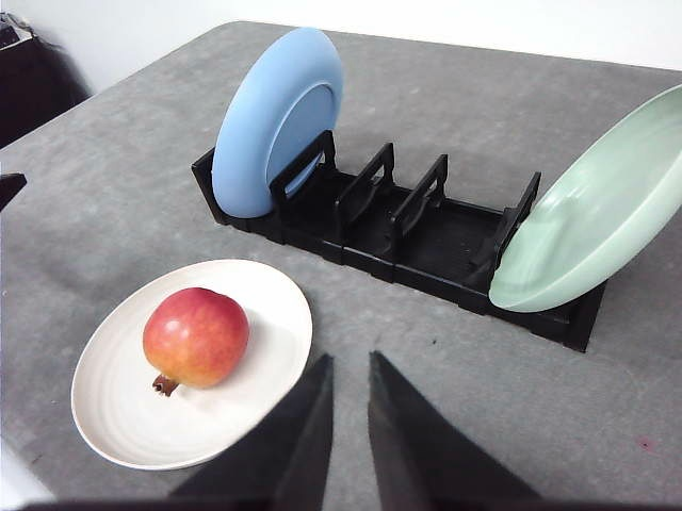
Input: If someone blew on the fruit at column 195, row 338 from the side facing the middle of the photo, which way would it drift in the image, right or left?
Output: left
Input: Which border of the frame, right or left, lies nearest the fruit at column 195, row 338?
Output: left
